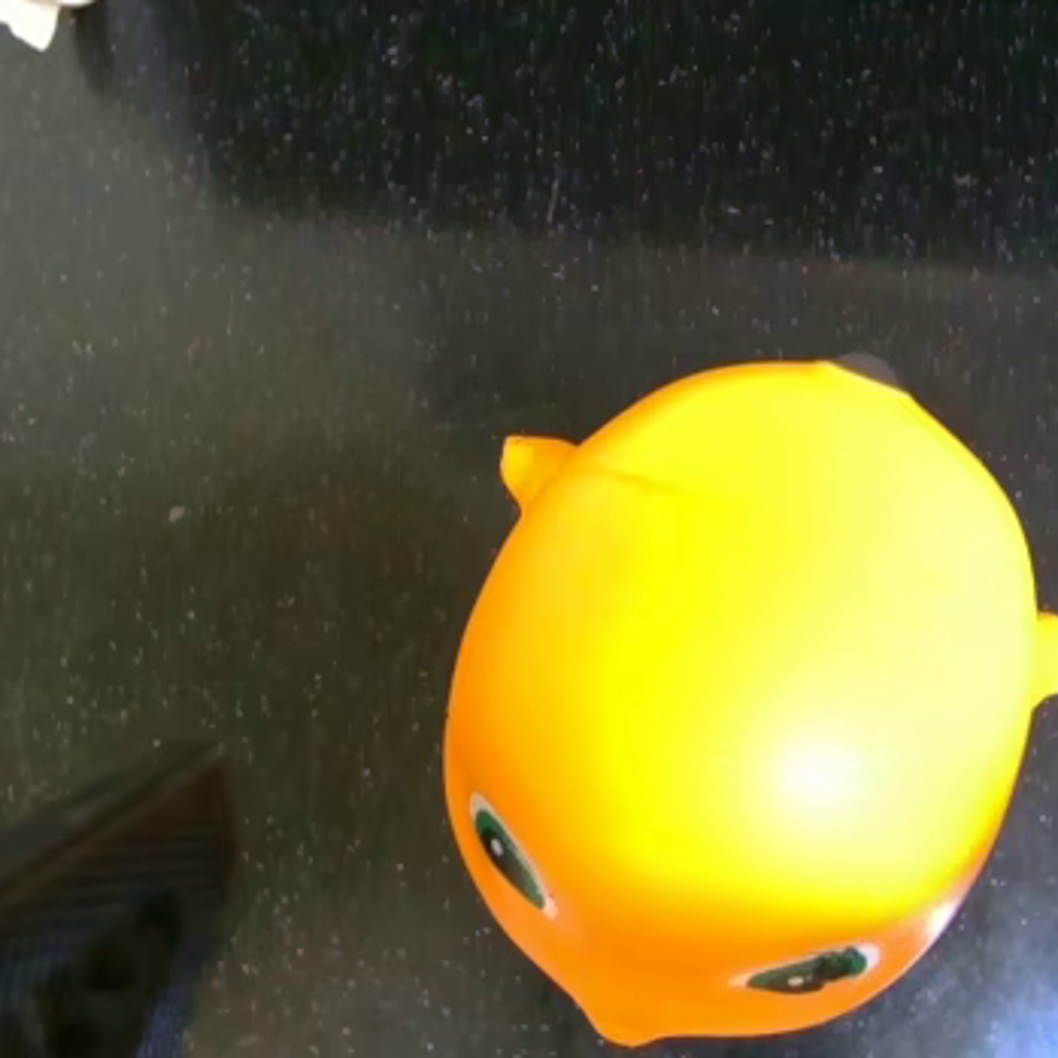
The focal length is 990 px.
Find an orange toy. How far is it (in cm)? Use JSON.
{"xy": [744, 695], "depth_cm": 8.1}
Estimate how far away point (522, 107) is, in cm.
26.3
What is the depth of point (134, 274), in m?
0.261
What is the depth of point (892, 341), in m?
0.234
